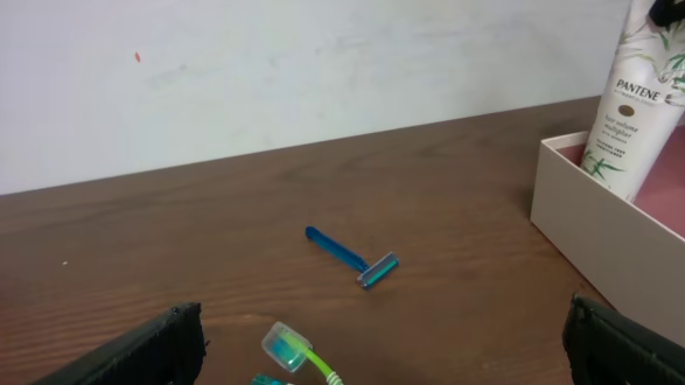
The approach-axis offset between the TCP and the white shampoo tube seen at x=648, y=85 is 0.20m.
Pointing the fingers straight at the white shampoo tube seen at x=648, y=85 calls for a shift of 0.19m right and 0.02m up.
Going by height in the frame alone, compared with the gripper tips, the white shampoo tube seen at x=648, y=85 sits higher.
